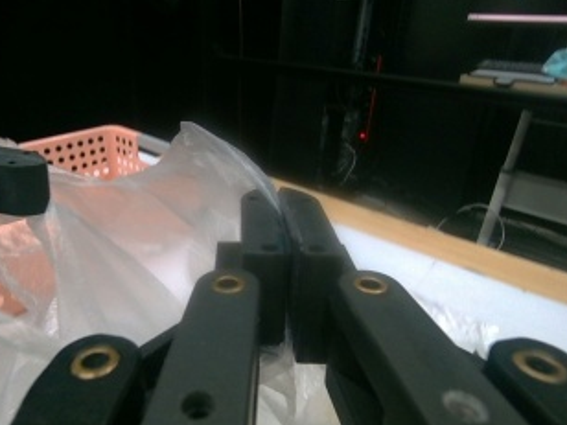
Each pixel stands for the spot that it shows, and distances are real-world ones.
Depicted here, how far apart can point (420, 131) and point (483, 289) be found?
1540 millimetres

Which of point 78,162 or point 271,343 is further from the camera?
point 78,162

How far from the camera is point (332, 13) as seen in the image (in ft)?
5.190

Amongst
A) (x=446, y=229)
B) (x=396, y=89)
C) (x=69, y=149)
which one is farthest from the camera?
(x=446, y=229)

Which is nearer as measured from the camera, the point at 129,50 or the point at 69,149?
the point at 69,149

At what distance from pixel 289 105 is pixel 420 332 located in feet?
5.105

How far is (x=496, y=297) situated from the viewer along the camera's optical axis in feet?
1.260

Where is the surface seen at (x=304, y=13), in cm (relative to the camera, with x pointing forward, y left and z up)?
(144.1, -7.3, 71.5)

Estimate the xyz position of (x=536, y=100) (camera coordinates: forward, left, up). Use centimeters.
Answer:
(91.5, -54.3, 24.3)

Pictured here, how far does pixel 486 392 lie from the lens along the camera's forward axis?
0.166ft

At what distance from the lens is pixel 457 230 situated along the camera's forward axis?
1.781 m

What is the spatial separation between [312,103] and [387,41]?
0.549 meters

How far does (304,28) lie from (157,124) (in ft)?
2.253

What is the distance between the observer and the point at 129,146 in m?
0.524

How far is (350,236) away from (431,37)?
5.288ft

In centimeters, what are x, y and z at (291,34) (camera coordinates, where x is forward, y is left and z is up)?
(142.2, -2.6, 63.5)

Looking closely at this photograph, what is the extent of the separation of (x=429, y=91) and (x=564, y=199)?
827 mm

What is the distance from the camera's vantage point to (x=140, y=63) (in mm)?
1506

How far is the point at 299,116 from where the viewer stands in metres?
1.628

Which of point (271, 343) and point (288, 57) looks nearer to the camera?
point (271, 343)

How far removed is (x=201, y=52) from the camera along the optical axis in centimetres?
141.9

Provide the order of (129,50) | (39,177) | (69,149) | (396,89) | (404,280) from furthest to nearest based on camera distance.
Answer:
(129,50) → (396,89) → (69,149) → (404,280) → (39,177)

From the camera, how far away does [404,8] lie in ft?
5.930
